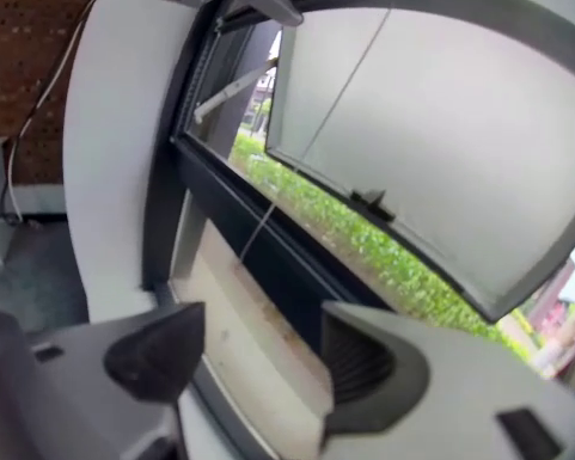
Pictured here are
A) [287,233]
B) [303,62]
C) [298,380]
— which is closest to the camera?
[287,233]

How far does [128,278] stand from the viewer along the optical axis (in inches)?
22.48

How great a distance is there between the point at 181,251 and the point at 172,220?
17.3cm

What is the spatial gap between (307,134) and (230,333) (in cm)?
81.3

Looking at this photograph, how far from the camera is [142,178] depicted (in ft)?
1.361

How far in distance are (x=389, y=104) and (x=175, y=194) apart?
626 millimetres

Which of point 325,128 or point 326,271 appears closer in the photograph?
point 326,271

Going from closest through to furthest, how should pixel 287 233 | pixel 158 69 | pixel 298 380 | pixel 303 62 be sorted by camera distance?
pixel 287 233, pixel 158 69, pixel 303 62, pixel 298 380

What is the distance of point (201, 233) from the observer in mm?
679

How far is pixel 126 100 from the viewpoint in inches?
10.26

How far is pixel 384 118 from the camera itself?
0.347 m

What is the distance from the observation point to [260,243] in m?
0.216

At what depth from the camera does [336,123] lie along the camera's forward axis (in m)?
0.429

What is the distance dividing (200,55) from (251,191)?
0.377 meters

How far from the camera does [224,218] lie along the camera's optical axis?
0.265 m

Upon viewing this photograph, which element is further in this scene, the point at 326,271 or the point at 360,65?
the point at 360,65

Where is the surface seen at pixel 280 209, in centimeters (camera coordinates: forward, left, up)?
(21.2, 0.8, 2.4)

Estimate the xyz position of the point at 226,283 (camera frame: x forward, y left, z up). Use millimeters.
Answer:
(851, 300, -275)

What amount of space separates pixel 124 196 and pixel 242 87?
471mm

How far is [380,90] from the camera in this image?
1.052 feet

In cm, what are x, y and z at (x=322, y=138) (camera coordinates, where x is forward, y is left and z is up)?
(47.6, -10.4, 25.9)

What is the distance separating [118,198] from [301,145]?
593 millimetres

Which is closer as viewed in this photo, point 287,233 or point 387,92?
point 287,233
